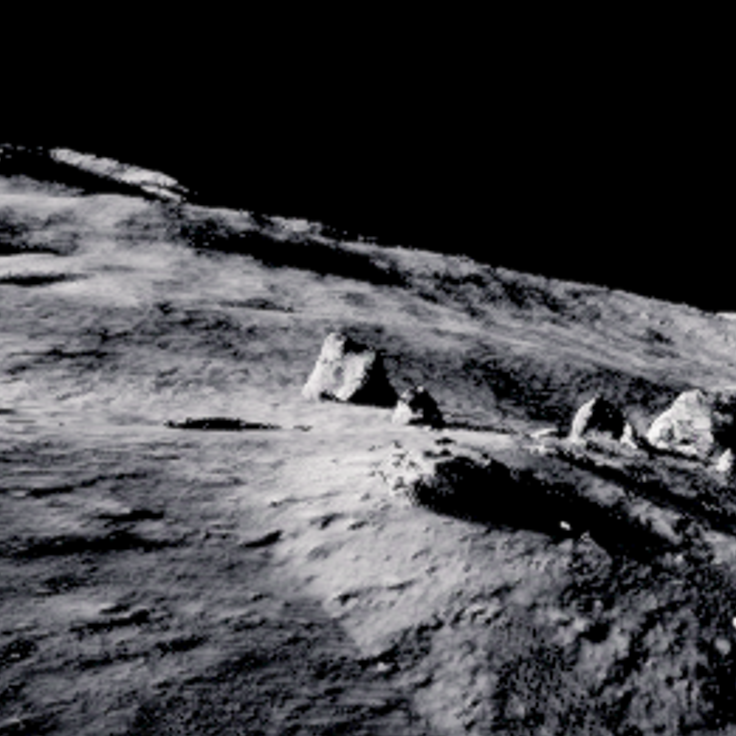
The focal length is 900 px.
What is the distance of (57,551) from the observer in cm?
1645

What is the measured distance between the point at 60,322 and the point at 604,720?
70.5 meters

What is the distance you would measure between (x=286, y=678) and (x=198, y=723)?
6.76 ft

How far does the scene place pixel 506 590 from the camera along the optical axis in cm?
1839

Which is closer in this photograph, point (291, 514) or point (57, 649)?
point (57, 649)

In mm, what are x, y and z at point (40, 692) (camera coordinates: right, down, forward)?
(-3634, 3755, 11499)

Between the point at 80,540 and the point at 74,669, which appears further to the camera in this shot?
the point at 80,540

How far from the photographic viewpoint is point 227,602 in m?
15.8

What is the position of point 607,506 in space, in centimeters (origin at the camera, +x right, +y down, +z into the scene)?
(726, 417, 2622)

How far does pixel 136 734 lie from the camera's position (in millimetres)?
10985

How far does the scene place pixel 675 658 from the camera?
56.1ft

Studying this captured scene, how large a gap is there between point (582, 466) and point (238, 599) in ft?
63.5

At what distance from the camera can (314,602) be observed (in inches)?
659

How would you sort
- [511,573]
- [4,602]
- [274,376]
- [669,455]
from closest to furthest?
[4,602]
[511,573]
[669,455]
[274,376]

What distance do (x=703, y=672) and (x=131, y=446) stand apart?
16.2 metres

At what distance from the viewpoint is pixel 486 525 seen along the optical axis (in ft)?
72.3

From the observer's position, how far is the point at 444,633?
1612 centimetres

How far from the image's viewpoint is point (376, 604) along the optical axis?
16.9 m

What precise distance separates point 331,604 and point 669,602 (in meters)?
7.89

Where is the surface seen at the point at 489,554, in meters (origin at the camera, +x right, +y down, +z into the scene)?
(2.84, 4.17, 20.14)

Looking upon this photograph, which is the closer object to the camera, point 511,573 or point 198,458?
point 511,573

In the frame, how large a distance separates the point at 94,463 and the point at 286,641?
32.7 ft

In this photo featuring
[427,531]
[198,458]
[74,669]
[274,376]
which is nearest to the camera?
[74,669]
